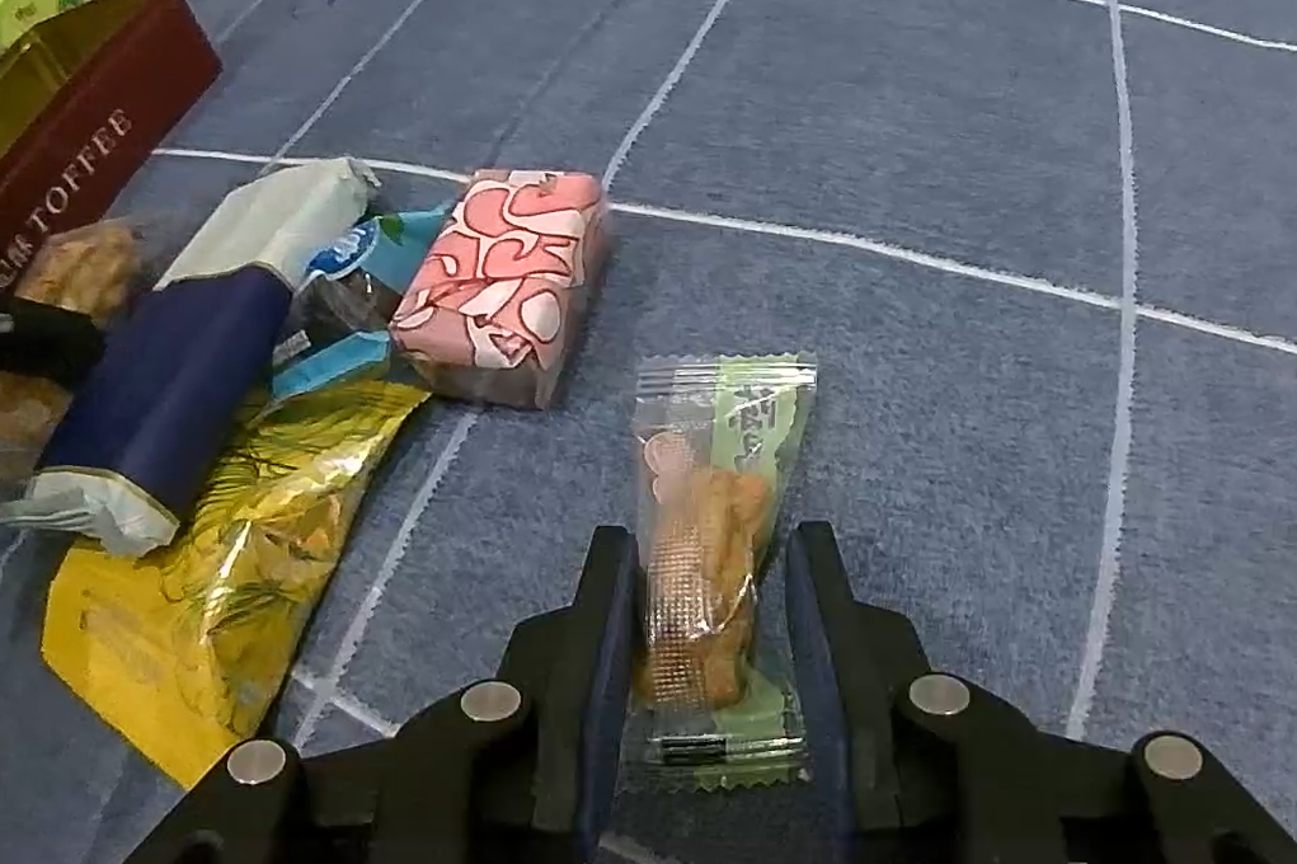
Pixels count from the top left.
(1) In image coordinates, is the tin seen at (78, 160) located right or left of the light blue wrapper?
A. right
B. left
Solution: B. left
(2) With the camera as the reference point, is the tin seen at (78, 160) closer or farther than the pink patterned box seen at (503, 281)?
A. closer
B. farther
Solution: B. farther
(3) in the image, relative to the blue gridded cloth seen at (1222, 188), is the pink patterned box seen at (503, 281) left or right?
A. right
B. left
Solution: B. left
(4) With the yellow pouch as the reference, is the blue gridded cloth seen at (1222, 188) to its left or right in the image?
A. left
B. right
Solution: B. right
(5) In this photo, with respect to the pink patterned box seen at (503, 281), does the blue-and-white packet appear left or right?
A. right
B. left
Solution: B. left
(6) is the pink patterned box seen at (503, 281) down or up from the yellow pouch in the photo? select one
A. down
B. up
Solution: B. up
